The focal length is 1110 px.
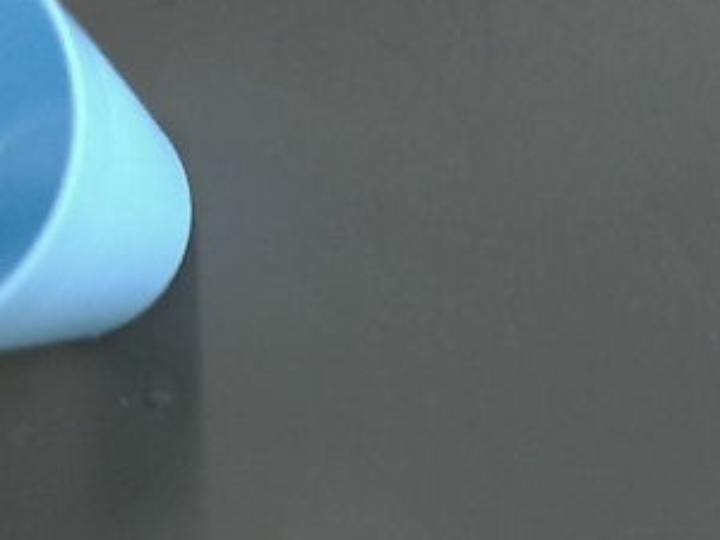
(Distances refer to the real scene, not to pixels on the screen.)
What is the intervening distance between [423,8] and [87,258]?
91 mm

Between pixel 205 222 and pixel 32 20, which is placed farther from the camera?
pixel 205 222

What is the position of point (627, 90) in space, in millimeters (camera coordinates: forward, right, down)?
(225, 54, -37)

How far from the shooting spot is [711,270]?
8.57 inches

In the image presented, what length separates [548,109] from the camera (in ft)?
0.75

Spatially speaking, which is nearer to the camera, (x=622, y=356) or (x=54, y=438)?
(x=622, y=356)

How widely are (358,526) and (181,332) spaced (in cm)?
5.5

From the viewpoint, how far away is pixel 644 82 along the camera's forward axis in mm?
225

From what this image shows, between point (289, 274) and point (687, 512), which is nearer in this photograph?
point (687, 512)

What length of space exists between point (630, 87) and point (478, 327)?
57mm

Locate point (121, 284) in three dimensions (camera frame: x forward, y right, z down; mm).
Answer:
(211, -43, 3)

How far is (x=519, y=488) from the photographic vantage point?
219 millimetres

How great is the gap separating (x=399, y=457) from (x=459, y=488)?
1.4 centimetres

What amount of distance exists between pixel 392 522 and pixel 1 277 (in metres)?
0.10

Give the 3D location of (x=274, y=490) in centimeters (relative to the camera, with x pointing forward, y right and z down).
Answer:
(22.9, -1.8, 4.6)

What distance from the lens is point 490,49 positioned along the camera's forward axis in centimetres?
23.2

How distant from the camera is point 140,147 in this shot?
203mm

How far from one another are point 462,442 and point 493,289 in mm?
32

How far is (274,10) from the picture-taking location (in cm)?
24.1

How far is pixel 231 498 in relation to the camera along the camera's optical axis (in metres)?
0.23

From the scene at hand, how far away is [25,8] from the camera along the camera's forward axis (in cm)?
20.9
